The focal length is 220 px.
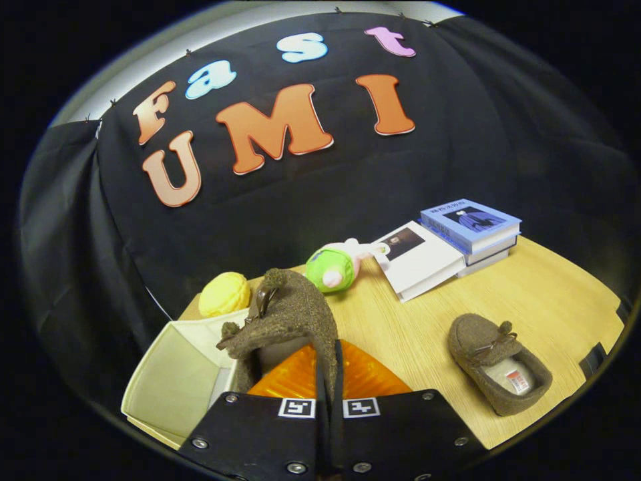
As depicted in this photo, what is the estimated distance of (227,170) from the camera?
0.68 metres

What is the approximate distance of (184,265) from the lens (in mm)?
814

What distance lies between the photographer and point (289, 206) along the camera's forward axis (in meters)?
0.73

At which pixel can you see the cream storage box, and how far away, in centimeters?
[174, 383], 20.3 centimeters

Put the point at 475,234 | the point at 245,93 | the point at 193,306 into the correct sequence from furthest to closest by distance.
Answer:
the point at 193,306 > the point at 245,93 > the point at 475,234

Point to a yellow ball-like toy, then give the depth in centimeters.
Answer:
[223, 294], 50.1 centimeters

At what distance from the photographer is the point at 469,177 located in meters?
0.69

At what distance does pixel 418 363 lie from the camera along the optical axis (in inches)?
9.97

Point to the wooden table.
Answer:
[558, 300]

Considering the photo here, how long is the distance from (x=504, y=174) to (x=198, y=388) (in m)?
1.27

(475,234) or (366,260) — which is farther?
(366,260)

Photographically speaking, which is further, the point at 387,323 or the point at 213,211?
the point at 213,211

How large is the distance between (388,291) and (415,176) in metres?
0.50

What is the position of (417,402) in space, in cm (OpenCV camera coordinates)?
(3.6, 7.0, 5.4)

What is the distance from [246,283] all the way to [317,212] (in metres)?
0.36

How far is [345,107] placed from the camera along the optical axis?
0.60 metres

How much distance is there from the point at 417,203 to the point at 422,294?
46.6 cm

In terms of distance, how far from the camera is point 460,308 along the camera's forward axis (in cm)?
32.0

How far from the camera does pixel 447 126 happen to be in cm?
61.7

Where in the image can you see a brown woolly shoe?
(290, 314)

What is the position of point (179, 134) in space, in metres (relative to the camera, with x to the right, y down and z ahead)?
(-0.549, -0.473, 0.616)
